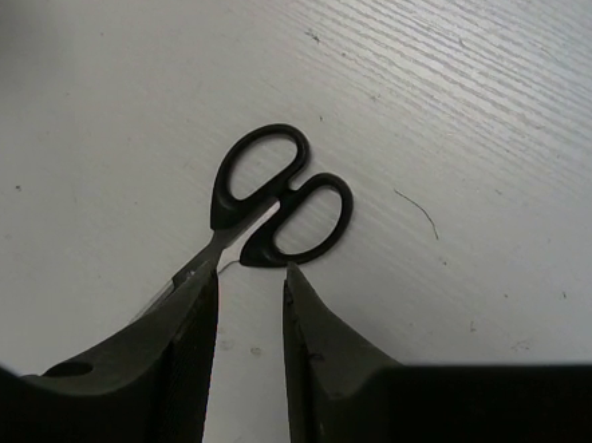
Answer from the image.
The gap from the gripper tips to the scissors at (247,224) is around 9.9 cm.
